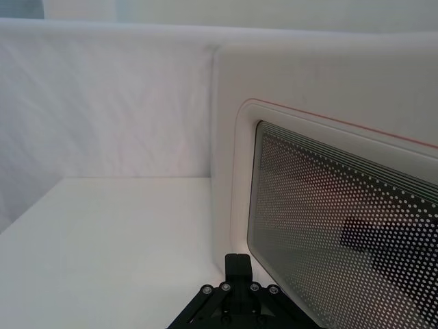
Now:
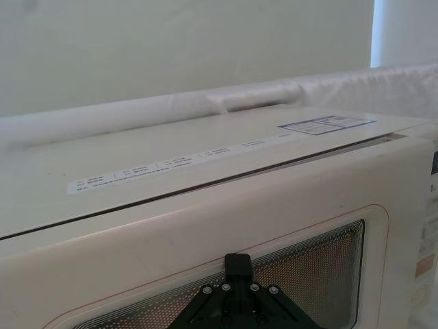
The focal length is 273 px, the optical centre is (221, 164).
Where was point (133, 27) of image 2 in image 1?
out of view
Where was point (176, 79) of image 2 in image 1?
[329, 24]
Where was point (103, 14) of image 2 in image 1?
out of view
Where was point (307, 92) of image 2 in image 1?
out of view
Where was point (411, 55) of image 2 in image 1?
out of view
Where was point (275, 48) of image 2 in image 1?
out of view
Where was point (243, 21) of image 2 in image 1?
out of view
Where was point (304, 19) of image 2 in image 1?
out of view
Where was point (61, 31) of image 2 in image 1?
out of view
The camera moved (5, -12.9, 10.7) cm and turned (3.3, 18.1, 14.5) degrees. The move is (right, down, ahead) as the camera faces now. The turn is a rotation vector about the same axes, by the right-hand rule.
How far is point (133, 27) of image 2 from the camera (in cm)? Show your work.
Match in image 1: out of view, so can't triangulate
Depth by eye ≈ 47.6 cm
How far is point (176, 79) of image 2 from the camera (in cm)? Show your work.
Match in image 1: (329, 24)
Lens distortion: small
With the camera's turn undone = (329, 24) rotated by (-3.3, -18.1, -14.5) degrees = (204, 39)
Parallax in y = 39 - 79 = -40 px
Pixels from centre = 39 - 164 = -125 px
Depth = (focal length × move down - pixels from centre × move ahead) / parallax = (273 × (-12.9) - (-125) × 10.7) / (-40) = (-3521.7 - (-1337.5)) / (-40) = -2184.2 / (-40) = 54.6 cm
